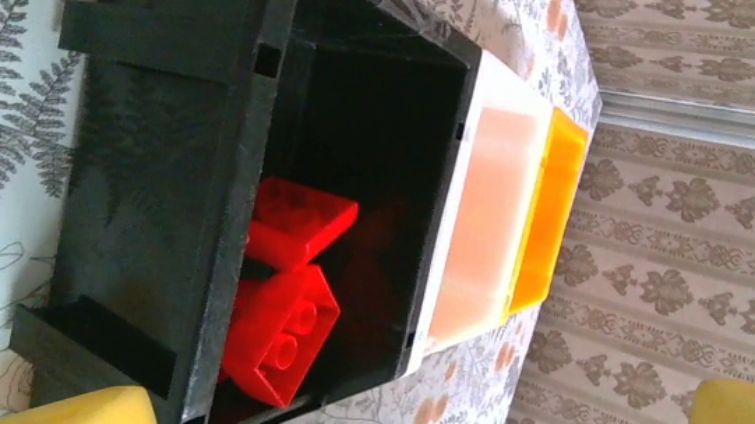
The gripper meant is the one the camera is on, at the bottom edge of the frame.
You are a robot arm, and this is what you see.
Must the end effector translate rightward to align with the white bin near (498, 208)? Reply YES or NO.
YES
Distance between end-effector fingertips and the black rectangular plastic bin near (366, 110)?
6.3 inches
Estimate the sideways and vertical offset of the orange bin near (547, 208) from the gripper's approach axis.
Right 4.1 inches, then down 4.6 inches
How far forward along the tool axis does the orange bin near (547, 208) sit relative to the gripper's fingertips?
12.7 inches
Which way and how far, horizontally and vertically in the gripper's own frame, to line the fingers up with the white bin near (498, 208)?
Right 2.0 inches, then down 2.9 inches
